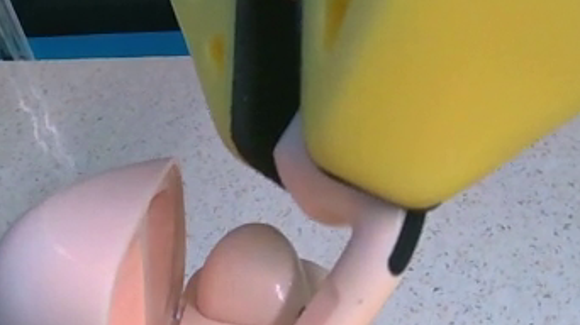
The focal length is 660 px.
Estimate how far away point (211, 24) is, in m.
0.080
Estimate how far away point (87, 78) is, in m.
0.719
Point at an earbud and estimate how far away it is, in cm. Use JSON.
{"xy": [256, 286], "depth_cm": 7.6}
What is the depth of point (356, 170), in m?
0.060
